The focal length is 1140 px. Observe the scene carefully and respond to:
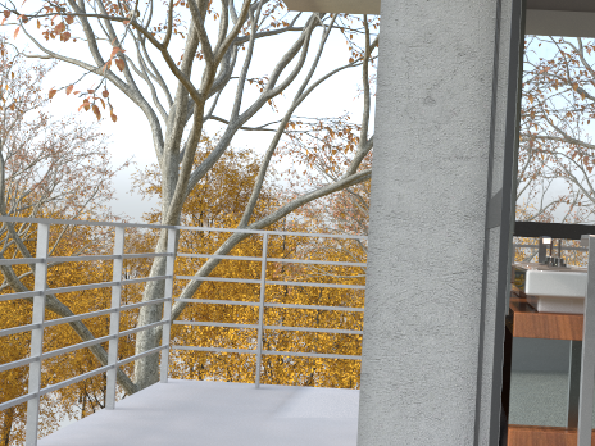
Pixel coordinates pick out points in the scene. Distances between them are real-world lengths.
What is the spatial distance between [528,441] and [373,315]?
0.69 m

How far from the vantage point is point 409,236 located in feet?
12.9

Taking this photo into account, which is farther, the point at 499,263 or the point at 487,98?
the point at 487,98

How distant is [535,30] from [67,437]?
3.50 metres

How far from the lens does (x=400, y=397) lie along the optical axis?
155 inches

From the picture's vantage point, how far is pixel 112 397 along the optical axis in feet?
19.3

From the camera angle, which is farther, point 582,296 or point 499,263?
point 582,296

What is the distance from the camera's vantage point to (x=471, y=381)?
3908 millimetres

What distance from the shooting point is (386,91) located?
156 inches

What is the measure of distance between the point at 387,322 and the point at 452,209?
0.45 m

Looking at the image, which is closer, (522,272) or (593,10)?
(522,272)

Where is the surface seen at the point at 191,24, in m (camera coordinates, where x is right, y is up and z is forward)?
(-1.69, 3.20, 18.67)

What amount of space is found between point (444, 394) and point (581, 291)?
23.4 inches

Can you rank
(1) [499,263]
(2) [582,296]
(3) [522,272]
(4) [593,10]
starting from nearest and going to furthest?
1. (1) [499,263]
2. (2) [582,296]
3. (3) [522,272]
4. (4) [593,10]

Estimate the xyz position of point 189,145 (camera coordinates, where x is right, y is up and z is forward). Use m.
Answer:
(-1.59, 1.15, 17.15)

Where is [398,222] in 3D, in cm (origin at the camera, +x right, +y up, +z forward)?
(35, 0, 395)

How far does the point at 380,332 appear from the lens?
395 centimetres

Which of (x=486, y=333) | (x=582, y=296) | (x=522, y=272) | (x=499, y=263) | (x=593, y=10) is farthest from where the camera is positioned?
(x=593, y=10)

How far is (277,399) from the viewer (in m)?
6.45

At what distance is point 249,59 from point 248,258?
1289 centimetres

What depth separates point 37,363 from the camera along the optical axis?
4.81 metres

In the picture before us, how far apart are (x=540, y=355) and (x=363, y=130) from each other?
45.9 ft

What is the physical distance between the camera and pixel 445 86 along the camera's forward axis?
394cm
